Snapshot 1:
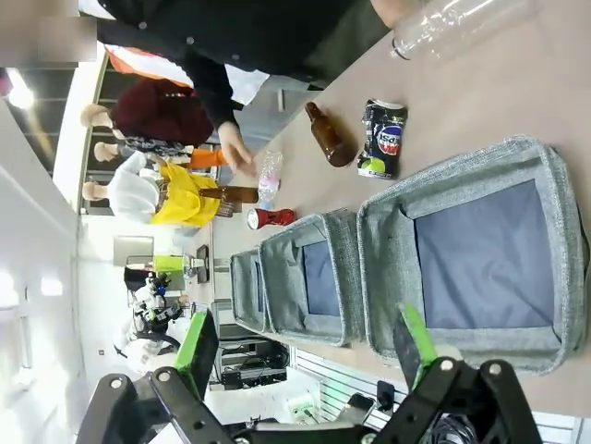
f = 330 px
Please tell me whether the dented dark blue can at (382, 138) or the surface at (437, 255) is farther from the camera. dented dark blue can at (382, 138)
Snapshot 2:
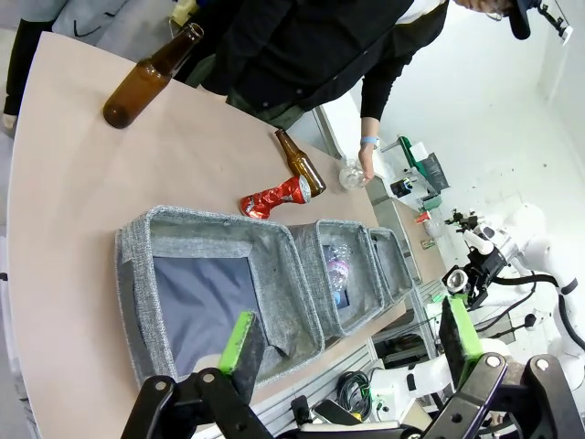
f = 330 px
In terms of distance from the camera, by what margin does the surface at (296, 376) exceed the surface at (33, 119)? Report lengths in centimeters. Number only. 24.2
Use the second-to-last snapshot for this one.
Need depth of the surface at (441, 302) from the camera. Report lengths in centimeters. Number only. 42.4
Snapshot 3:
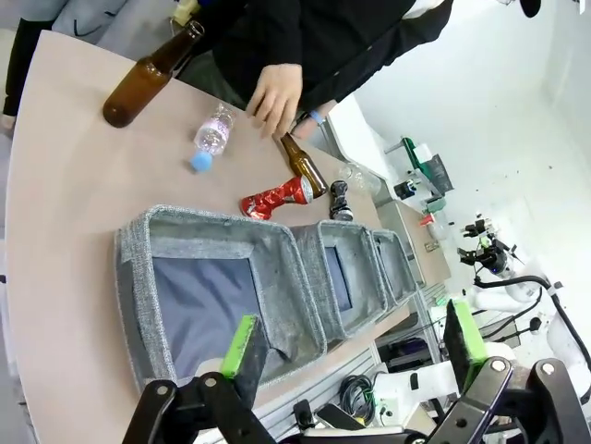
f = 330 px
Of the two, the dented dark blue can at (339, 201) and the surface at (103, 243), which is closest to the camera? surface at (103, 243)
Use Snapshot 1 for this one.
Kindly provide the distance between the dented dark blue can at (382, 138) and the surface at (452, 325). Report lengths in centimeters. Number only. 29.8
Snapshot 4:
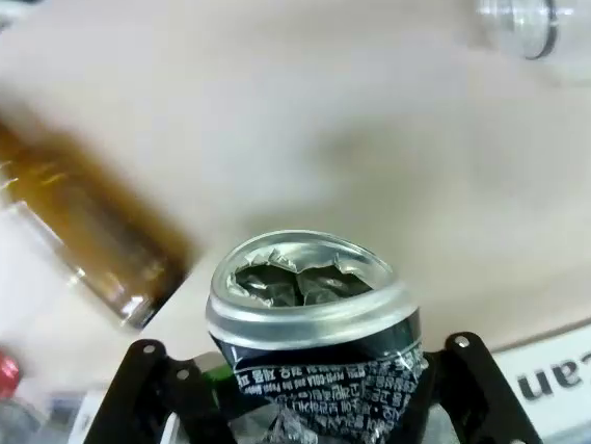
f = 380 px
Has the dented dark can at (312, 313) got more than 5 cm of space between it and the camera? Yes.
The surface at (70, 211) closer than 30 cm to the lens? Yes.
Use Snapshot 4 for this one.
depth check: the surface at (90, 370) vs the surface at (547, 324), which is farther surface at (90, 370)
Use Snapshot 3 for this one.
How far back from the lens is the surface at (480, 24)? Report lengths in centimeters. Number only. 189.8
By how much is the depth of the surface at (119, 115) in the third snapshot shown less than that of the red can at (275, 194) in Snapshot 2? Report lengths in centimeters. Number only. 16.9
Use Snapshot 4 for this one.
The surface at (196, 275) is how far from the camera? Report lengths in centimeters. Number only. 22.9
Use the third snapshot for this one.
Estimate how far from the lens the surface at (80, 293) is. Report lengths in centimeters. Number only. 31.0
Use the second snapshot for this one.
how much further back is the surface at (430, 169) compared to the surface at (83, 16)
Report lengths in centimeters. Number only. 178.5
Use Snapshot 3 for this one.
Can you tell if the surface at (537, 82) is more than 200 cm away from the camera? Yes.
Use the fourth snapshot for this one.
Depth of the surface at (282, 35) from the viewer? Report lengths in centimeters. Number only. 17.0
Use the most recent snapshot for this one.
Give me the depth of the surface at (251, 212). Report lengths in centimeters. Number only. 20.8
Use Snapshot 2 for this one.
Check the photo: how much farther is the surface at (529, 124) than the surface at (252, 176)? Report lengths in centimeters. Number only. 202.8
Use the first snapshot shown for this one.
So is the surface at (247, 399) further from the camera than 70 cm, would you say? Yes.
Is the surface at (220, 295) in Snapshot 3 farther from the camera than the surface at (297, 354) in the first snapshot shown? No.
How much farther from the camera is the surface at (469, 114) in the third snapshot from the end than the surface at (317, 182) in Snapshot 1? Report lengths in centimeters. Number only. 223.8
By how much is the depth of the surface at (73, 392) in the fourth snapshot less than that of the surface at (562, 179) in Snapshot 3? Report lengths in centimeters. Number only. 218.6
